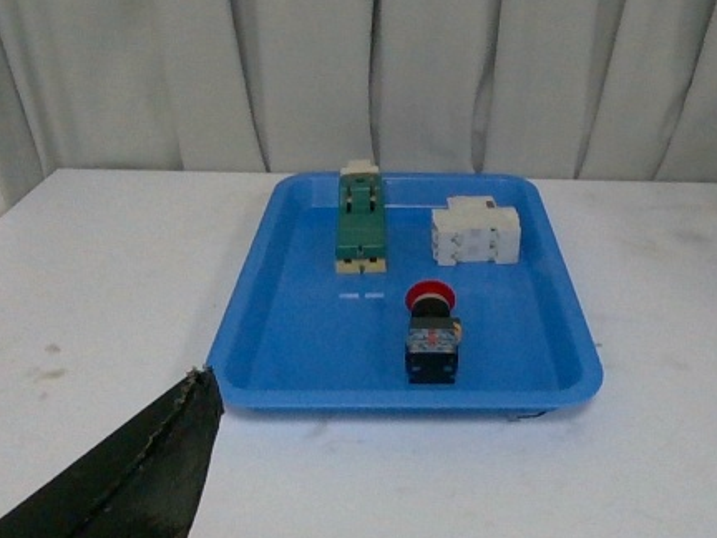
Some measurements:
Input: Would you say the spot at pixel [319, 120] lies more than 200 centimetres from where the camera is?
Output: no
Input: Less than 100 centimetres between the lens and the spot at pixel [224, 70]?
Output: yes
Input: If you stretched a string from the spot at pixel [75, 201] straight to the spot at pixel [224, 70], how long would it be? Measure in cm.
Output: 22.0 centimetres
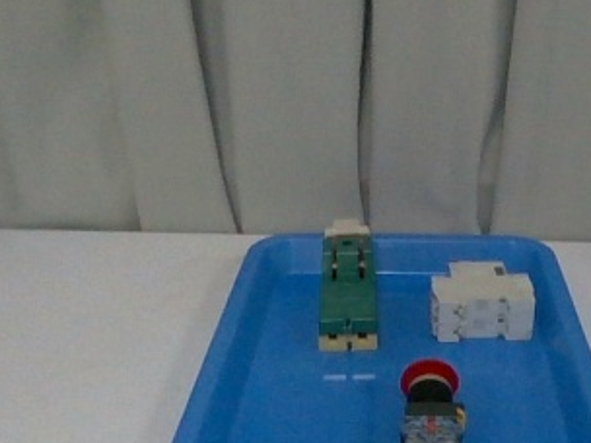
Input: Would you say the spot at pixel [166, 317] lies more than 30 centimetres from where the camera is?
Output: yes
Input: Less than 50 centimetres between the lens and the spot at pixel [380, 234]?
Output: no
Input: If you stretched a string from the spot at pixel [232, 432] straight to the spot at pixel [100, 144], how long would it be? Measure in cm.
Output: 34.4 centimetres
